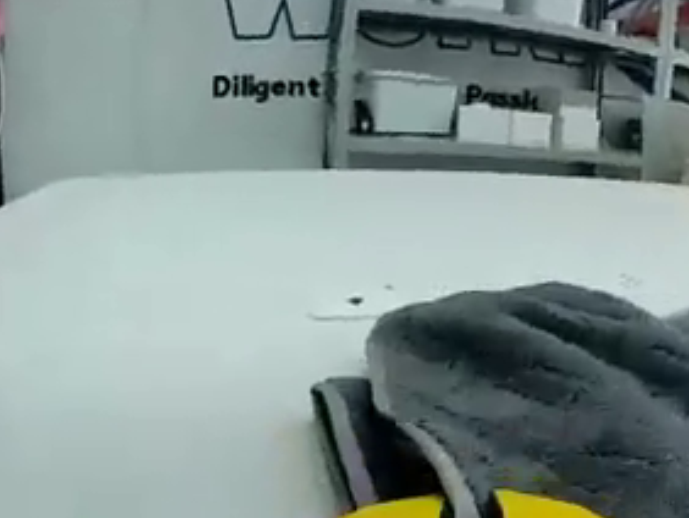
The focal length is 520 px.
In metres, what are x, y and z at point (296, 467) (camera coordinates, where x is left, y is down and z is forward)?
(0.021, 0.079, 0.188)

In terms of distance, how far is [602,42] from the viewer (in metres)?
1.95

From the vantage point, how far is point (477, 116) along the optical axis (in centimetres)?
216.2

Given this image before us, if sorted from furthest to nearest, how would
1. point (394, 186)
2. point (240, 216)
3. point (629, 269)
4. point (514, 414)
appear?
point (394, 186) → point (240, 216) → point (629, 269) → point (514, 414)

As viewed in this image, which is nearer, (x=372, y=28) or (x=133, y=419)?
(x=133, y=419)

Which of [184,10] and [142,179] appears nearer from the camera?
[142,179]

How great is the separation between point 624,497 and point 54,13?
276.1cm

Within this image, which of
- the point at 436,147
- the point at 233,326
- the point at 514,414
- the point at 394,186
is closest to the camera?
the point at 514,414

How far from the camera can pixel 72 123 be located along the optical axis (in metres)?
2.25

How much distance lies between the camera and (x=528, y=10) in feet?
6.24

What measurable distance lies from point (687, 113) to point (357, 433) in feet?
5.45

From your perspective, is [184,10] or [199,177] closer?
[199,177]

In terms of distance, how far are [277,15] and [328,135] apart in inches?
26.01

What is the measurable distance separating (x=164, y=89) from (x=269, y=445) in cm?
246.7

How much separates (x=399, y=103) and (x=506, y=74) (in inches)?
32.30

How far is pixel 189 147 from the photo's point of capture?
2.45 m

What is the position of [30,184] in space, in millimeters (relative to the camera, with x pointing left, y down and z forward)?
(1628, -368, 2265)

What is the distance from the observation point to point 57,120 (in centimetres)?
222.1

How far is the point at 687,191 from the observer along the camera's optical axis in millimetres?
914

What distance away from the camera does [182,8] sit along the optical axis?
2.22 meters

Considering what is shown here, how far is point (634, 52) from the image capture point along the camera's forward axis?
2194 mm

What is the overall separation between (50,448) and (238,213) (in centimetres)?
42.1

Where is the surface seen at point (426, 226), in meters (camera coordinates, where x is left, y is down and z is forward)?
(-0.087, -0.035, 0.545)
